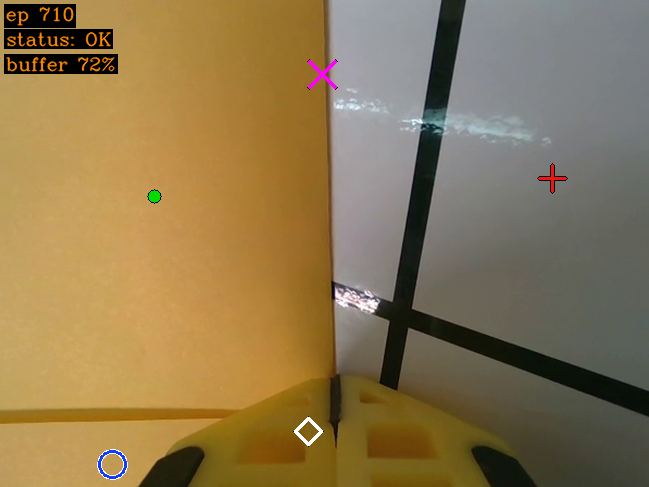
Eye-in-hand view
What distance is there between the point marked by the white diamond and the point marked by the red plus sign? Estimated: 0.055 meters.
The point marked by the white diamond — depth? The point marked by the white diamond sits about 0.069 meters away.
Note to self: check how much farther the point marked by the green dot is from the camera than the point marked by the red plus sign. 0.034 meters, approximately.
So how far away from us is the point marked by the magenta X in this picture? Around 0.080 meters.
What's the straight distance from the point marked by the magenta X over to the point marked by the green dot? About 0.047 meters apart.
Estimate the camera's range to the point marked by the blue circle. It's roughly 0.129 meters from the lens.
